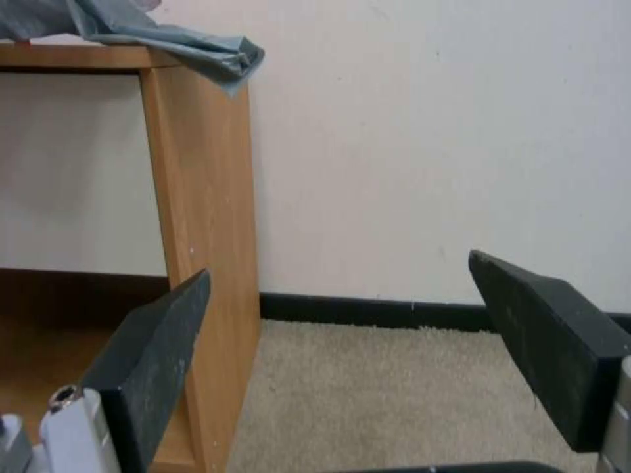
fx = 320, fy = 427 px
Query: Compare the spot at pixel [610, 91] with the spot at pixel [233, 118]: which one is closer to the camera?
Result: It looks like the spot at pixel [233, 118] is nearer.
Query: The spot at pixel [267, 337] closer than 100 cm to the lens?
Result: yes
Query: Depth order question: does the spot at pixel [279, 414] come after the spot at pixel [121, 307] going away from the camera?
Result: no
